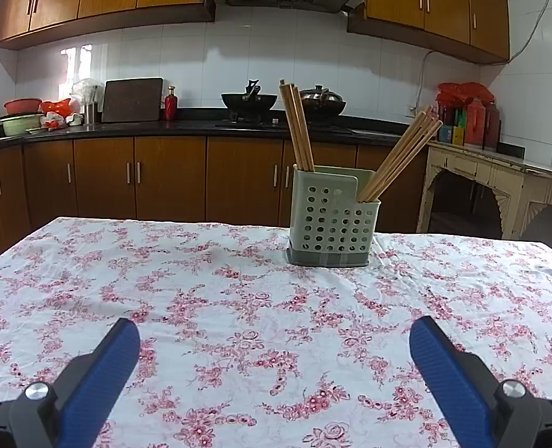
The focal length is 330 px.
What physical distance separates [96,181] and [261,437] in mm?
1708

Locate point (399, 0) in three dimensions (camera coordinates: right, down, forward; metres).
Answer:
(0.730, -1.333, 1.520)

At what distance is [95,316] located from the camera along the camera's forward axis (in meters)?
0.321

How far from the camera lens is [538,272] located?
0.511 m

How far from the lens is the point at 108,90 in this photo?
187.7 centimetres

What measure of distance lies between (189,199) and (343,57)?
1.372 meters

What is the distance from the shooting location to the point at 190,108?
6.627ft

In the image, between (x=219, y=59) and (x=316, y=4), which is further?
(x=219, y=59)

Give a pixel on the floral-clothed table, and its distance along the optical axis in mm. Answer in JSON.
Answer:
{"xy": [224, 363], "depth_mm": 283}

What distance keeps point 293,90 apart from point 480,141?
197.7 centimetres

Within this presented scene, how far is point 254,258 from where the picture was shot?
0.507m

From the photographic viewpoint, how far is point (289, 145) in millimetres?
1591

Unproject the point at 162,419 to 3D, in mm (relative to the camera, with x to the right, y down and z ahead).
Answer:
(-88, 152, 211)

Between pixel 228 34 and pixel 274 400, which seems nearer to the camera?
pixel 274 400

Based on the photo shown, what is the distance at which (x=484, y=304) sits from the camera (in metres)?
0.399

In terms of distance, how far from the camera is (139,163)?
5.119ft

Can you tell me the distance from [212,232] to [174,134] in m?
1.108

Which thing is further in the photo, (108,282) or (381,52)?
(381,52)
